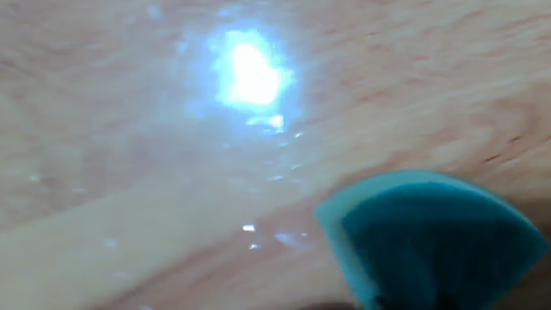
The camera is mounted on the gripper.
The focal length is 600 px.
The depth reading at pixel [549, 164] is 8.8 inches.
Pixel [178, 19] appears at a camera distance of 9.0 inches.
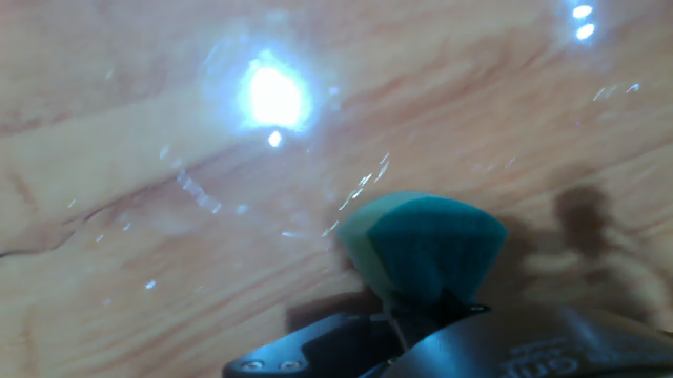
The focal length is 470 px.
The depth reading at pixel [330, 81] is 9.0 inches.
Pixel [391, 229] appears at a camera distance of 7.2 inches.
